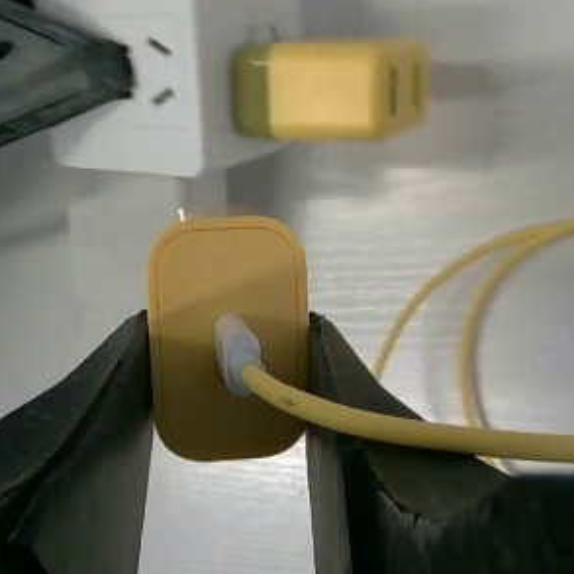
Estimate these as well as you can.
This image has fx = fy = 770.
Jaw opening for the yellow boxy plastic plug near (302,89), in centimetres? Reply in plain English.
The yellow boxy plastic plug near (302,89) is approximately 2.4 cm in width.
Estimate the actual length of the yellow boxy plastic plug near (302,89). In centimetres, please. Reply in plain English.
Tip to tip, the yellow boxy plastic plug near (302,89) measures about 5.3 cm.
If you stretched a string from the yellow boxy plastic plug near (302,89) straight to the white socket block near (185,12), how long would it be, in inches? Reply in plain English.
A string stretched from the yellow boxy plastic plug near (302,89) to the white socket block near (185,12) would measure 1.4 in.
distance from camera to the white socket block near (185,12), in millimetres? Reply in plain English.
The distance from the camera to the white socket block near (185,12) is 198 mm.
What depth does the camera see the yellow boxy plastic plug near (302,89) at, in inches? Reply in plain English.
The depth of the yellow boxy plastic plug near (302,89) is 7.8 in.
